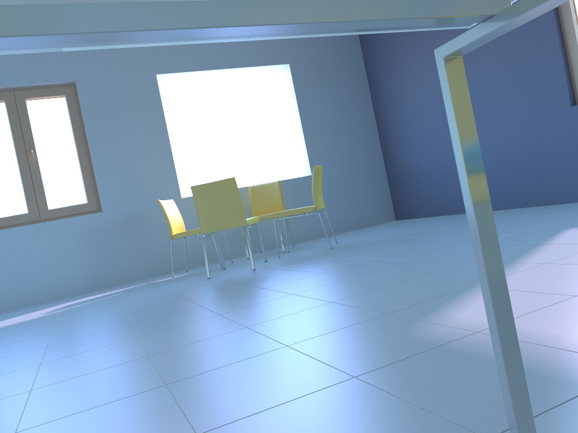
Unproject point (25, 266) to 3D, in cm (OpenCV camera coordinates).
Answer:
(-235, 45, 446)

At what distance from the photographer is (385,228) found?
16.9 ft

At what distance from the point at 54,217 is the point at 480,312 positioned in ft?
13.9

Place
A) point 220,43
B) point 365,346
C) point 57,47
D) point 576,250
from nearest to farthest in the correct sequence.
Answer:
1. point 57,47
2. point 365,346
3. point 576,250
4. point 220,43

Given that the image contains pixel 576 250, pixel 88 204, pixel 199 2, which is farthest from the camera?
pixel 88 204

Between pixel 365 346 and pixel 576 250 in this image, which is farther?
pixel 576 250

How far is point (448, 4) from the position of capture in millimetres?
534

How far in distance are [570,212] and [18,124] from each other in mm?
4569

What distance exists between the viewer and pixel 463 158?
64 cm

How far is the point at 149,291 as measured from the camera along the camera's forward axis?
368 cm

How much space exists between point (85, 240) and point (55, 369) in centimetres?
312

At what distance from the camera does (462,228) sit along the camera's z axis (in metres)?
3.65

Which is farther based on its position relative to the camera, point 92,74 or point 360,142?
point 360,142

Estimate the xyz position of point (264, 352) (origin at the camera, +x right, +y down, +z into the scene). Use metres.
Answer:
(-0.07, 0.39, 1.43)

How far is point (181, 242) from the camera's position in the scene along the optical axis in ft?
16.4

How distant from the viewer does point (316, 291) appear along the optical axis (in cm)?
224

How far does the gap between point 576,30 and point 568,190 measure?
3.83 ft

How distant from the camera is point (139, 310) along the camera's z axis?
277 cm

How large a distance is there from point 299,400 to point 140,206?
4.15m

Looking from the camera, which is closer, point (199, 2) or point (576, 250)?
point (199, 2)

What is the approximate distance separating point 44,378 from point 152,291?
1952mm

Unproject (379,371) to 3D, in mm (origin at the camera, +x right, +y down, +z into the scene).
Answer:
(196, 339, 1091)

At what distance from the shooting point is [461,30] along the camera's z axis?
14.8ft
